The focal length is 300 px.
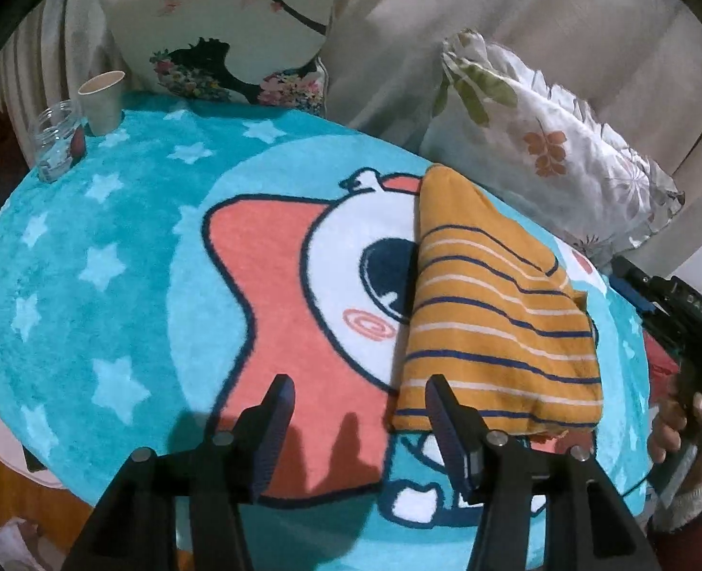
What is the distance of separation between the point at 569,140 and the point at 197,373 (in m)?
0.50

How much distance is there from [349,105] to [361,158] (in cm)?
13.5

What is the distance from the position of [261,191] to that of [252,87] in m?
0.18

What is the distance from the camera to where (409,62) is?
0.32m

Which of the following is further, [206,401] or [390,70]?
[390,70]

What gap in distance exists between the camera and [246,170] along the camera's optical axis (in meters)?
0.30

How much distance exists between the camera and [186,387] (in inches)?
7.18

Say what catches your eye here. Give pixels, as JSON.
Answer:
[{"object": "clear glass jar", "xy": [58, 139]}, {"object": "folded orange striped garment", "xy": [495, 318]}, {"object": "paper cup", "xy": [102, 100]}, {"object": "blue star rug", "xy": [101, 270]}]

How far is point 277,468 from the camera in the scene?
0.17 meters

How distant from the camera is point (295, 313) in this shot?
9.25 inches

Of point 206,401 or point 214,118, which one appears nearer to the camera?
point 206,401

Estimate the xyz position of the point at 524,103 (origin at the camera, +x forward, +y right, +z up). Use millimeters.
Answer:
(273, 215, 236)

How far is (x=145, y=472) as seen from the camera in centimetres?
5.3

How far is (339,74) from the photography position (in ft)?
1.19

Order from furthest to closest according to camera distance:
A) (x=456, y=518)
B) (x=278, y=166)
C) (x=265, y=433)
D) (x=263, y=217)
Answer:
1. (x=278, y=166)
2. (x=263, y=217)
3. (x=456, y=518)
4. (x=265, y=433)

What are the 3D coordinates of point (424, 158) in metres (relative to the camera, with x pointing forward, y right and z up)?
(0.405, 0.108, 0.191)

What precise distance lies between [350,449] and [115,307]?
22.4 centimetres

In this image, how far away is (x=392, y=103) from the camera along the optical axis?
38.7 centimetres
